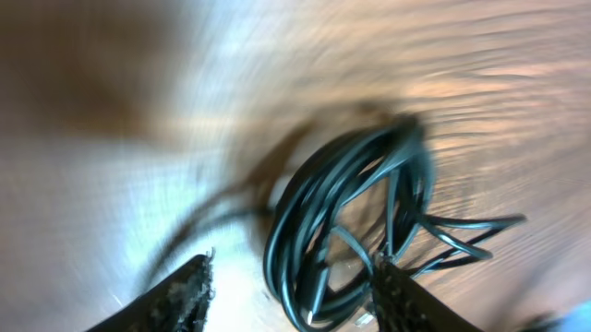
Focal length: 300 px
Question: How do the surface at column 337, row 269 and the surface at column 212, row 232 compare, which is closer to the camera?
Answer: The surface at column 212, row 232

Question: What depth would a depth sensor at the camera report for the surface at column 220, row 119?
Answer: 10.9 cm

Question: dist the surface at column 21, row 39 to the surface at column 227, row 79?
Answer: 5.4 cm

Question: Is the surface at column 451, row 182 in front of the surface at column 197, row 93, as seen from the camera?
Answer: No

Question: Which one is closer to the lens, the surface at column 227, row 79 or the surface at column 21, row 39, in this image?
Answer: The surface at column 21, row 39

